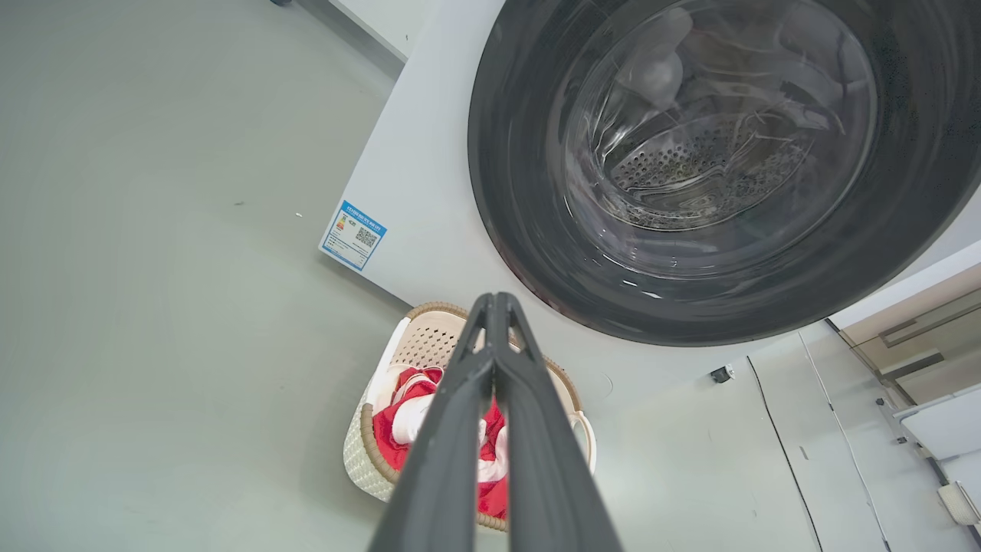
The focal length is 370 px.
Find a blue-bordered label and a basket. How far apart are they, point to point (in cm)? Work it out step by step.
Blue-bordered label: at (355, 232), depth ≈ 56.3 cm
Basket: at (431, 326), depth ≈ 51.9 cm
Difference in the image plane ≈ 18.3 cm
Depth difference = 56.3 - 51.9 = 4.4 cm
Total distance = sqrt(difference in the image plane^2 + depth difference^2) = sqrt(18.3^2 + 4.4^2) = 18.8 cm
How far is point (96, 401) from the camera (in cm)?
36.0
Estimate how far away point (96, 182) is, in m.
0.484
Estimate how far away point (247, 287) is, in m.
0.525
